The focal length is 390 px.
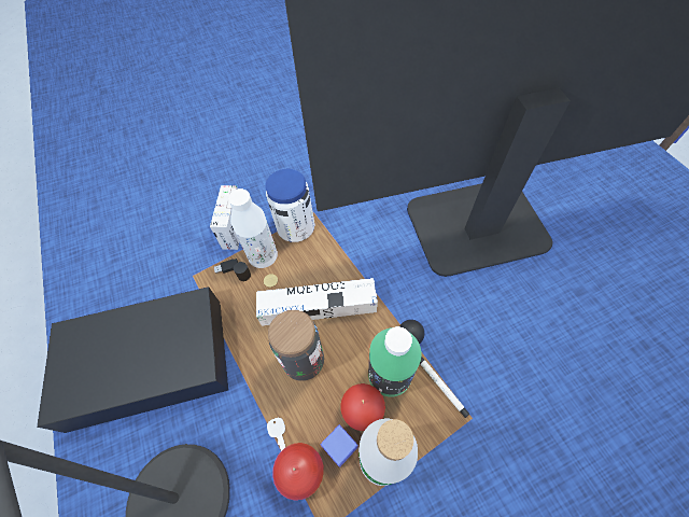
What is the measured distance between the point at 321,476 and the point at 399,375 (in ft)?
0.523

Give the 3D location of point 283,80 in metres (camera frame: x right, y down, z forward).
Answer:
(-0.146, -0.428, 0.946)

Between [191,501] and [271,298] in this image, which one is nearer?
[191,501]

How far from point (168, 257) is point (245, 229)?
0.676ft

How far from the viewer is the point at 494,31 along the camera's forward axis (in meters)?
0.388

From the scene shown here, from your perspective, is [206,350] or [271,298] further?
[271,298]

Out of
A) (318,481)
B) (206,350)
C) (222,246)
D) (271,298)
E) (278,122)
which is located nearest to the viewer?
(318,481)

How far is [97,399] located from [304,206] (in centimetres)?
39.1

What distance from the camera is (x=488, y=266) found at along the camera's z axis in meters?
0.661

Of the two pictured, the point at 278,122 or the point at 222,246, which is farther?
the point at 278,122

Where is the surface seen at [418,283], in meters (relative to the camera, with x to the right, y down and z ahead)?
(0.123, 0.042, 0.654)

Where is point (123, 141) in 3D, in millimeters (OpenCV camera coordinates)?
(-481, -254, 855)

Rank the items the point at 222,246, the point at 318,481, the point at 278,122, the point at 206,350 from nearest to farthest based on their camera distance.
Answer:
the point at 318,481 → the point at 206,350 → the point at 222,246 → the point at 278,122

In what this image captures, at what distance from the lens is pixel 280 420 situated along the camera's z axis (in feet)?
1.798

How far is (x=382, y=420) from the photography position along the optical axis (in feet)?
1.347

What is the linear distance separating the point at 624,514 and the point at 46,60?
1.490 m

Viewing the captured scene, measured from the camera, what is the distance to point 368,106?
16.82 inches

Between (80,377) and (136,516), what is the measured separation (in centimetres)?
19.3

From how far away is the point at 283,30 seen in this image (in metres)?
1.055

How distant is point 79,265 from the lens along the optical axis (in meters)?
0.695

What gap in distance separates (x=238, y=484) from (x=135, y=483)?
135 mm

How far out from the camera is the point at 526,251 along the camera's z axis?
66.7 centimetres

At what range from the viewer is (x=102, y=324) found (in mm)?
571
